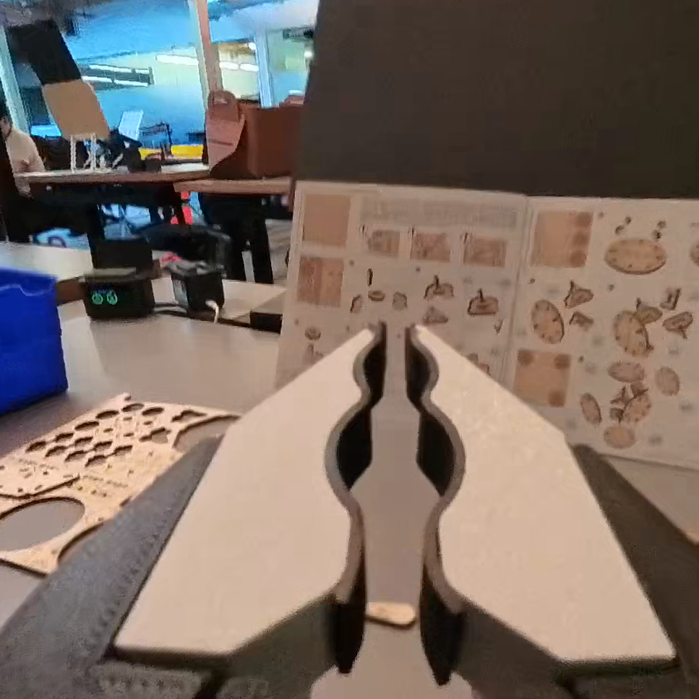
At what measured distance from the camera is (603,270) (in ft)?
1.250

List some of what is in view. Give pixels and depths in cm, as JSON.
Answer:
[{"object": "open booklet", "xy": [568, 326], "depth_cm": 39.0}, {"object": "punched wooden sheet", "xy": [57, 476], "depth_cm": 39.4}]

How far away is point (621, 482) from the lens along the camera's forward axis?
8.3 cm

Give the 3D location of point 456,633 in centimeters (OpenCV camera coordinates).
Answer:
(1.4, 3.5, 6.9)

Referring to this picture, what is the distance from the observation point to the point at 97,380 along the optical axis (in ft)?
1.861

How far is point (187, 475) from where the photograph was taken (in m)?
0.089

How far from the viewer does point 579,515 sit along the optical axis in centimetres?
7.7

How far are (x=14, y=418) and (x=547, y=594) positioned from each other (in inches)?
20.41

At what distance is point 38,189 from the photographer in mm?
3073

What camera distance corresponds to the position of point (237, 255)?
279.0 centimetres

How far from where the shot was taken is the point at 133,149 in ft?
8.941

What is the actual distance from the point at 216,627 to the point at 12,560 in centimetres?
30.8

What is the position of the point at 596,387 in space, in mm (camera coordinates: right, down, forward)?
(169, 27, 380)
